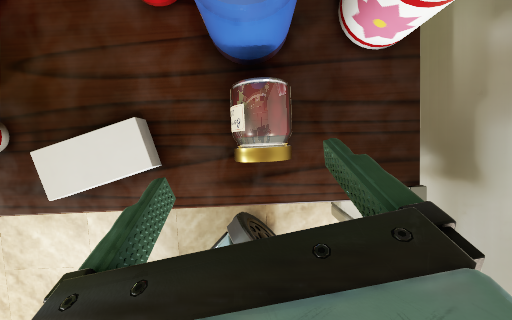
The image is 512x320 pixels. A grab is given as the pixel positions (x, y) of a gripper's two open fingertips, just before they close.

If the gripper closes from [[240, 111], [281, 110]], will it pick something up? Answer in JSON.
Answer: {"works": false, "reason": "too_narrow"}

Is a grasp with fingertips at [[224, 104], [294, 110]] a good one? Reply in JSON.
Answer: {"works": true}

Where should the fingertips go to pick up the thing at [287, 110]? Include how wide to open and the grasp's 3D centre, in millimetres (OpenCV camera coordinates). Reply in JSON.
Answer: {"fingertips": [[224, 112], [297, 108]], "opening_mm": 90, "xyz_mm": [6, -61, 266]}

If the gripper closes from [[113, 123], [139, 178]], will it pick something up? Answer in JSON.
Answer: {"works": true}

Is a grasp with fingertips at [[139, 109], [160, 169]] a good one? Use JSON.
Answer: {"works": false, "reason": "off_balance"}

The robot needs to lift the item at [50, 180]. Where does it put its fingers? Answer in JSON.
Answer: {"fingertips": [[91, 128], [113, 188]]}

